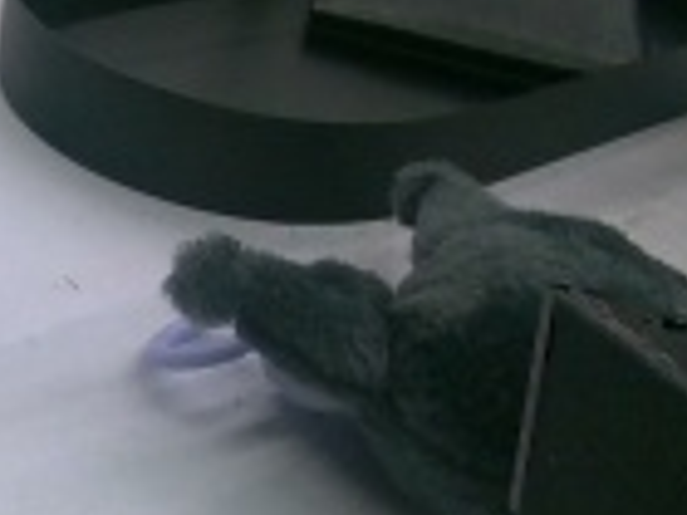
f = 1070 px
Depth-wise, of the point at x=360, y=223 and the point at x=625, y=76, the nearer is the point at x=360, y=223.
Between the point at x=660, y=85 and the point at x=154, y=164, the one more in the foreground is the point at x=154, y=164.
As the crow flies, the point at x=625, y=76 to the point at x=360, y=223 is 10.5 centimetres.
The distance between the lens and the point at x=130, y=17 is 36.5 centimetres.
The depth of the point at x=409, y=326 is 19.1 centimetres.
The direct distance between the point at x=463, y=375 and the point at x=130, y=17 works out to 22.6 centimetres.
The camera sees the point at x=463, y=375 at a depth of 18.6 centimetres.
